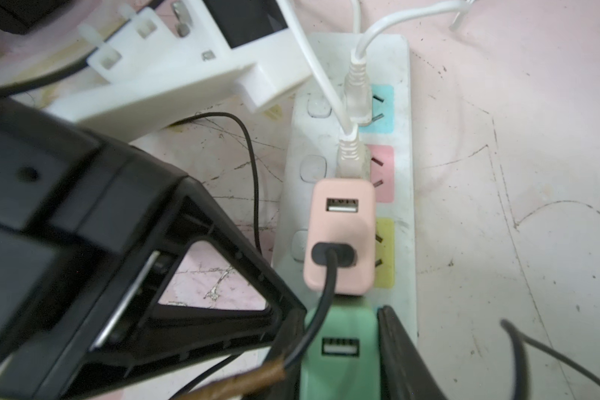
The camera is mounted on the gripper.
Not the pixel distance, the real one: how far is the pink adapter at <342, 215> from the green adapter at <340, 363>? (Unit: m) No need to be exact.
0.05 m
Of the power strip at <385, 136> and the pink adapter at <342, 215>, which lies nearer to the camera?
the pink adapter
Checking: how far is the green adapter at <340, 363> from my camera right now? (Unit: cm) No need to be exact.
8 cm
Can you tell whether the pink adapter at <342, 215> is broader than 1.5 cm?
yes
